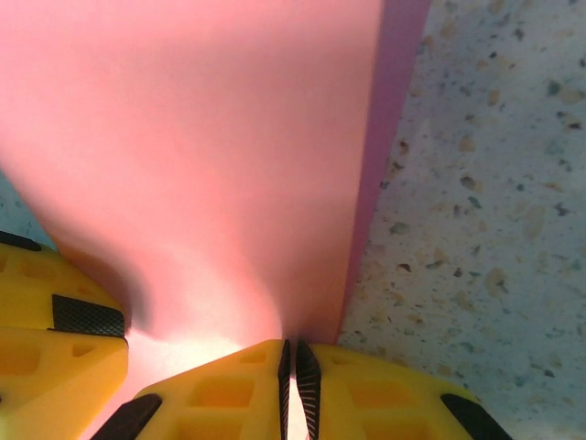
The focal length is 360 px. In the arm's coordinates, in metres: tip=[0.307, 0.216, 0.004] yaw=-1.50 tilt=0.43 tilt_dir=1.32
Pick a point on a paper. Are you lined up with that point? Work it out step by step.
Paper: pixel (183, 137)
Spot straight below the gripper: (299, 356)
Offset right in the picture ≈ -0.026 m
Offset up in the picture ≈ 0.055 m
Picture right, in the arm's axes = (cos(yaw), sin(yaw)) = (cos(-1.50), sin(-1.50)) = (0.071, -0.997)
Picture up, in the arm's axes = (-sin(yaw), cos(yaw)) = (0.997, 0.071)
Move = offset right * picture right + offset up * picture up = -0.026 * (0.071, -0.997) + 0.055 * (0.997, 0.071) = (0.053, 0.030) m
Goal = tip + move = (0.307, 0.216) + (0.053, 0.030) = (0.360, 0.246) m
Length of the move = sqrt(0.053^2 + 0.030^2) = 0.061 m
Lined up (within 0.02 m)? 0.061 >= 0.02, so no
